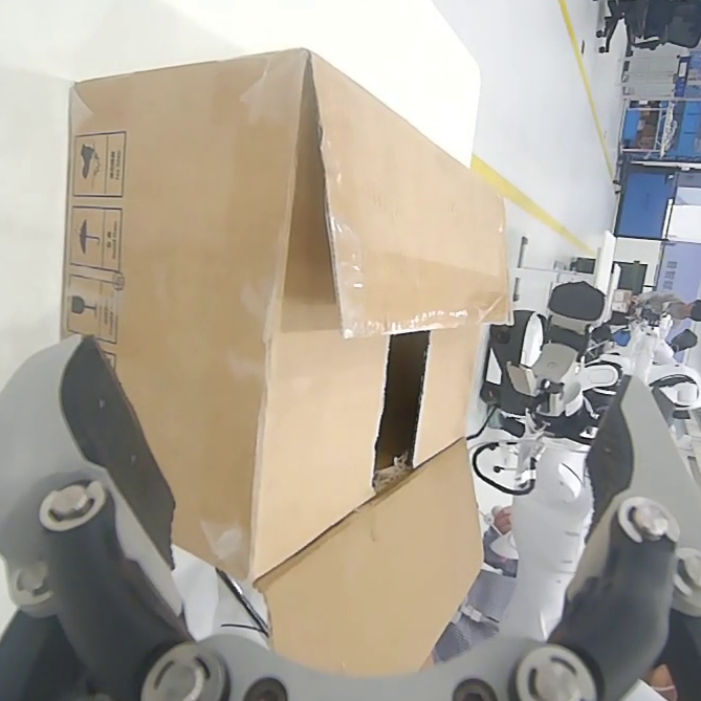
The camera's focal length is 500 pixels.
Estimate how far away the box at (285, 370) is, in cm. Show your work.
True size ≈ 25.3 cm
Edge pixels: (285, 51), (285, 614)
Apparent size = 614 − 51 = 563 px
Depth = focal length × true size ÷ apparent size = 500 × 25.3 ÷ 563 = 22.5 cm
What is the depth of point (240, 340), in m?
0.220
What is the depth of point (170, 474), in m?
0.249
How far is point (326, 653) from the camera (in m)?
0.262
